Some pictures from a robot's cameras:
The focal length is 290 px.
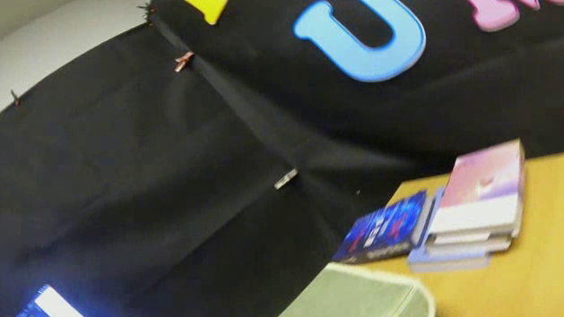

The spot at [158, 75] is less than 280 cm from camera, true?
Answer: yes
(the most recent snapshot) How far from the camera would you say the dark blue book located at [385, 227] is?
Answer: 63.4 cm
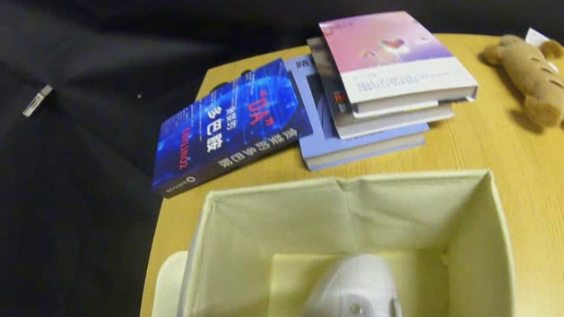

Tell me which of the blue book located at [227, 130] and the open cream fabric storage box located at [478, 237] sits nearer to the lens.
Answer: the open cream fabric storage box
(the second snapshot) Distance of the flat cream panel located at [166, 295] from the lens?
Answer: 35.6 cm
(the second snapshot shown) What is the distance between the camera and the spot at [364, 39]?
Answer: 38.9 cm
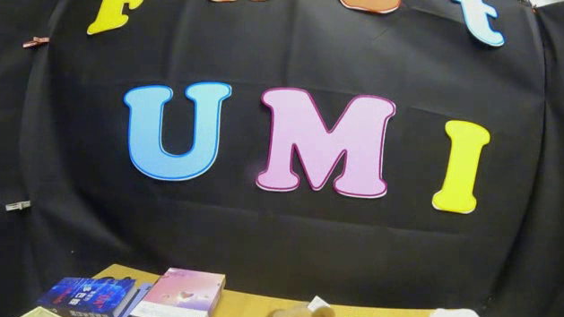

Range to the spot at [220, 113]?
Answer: 79.2 cm
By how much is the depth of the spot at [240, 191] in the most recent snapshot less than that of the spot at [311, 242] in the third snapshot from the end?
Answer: 31.2 cm
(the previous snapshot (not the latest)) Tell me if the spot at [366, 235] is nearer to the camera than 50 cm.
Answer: yes
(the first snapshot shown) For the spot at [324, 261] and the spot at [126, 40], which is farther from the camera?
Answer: the spot at [126, 40]
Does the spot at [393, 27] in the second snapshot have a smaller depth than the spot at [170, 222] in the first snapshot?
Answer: yes
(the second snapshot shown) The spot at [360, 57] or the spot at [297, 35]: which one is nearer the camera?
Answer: the spot at [360, 57]
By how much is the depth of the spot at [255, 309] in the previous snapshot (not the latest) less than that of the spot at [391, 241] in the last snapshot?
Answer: 50.3 cm
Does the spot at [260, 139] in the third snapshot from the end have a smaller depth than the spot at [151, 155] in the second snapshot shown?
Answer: no
